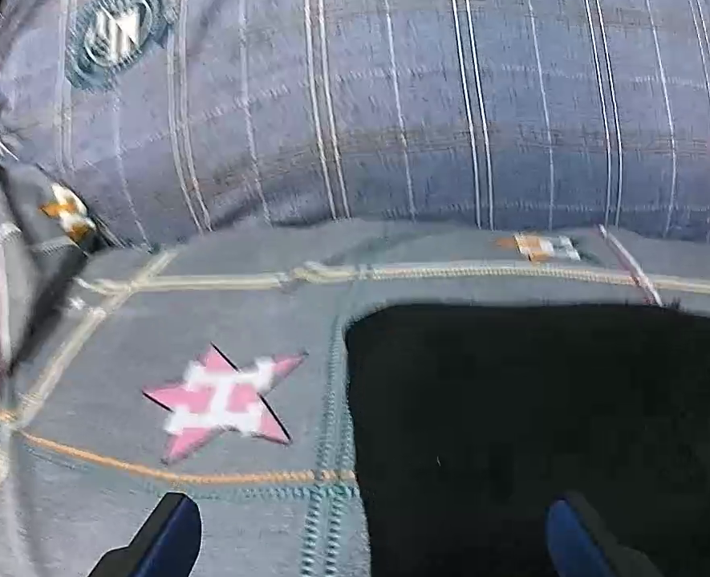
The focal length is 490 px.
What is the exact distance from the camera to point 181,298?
1.299 ft

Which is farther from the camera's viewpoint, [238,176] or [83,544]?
[238,176]

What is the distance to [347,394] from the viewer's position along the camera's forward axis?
0.277 meters

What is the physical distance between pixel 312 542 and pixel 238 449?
7.2 cm

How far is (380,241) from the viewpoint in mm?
445

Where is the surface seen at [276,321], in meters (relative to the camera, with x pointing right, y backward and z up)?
(-0.056, -0.349, -0.023)

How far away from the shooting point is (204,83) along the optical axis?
0.464 meters

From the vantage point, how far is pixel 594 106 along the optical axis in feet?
1.464

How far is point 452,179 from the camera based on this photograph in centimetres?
48.3

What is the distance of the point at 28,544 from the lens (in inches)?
7.83

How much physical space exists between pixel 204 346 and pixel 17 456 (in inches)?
6.14

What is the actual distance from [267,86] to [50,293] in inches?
11.63

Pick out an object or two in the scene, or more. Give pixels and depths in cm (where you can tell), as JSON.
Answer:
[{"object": "large blue plaid pillow", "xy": [414, 72], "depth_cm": 45.5}, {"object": "black pants", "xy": [550, 457]}, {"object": "grey star-patterned bedsheet", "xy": [229, 522], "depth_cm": 21.2}]

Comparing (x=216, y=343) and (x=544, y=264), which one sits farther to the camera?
(x=544, y=264)

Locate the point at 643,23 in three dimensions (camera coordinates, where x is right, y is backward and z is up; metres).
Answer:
(0.310, -0.420, 0.308)

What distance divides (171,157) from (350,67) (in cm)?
20.4

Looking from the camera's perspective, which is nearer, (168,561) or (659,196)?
(168,561)

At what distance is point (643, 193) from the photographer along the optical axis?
466 mm
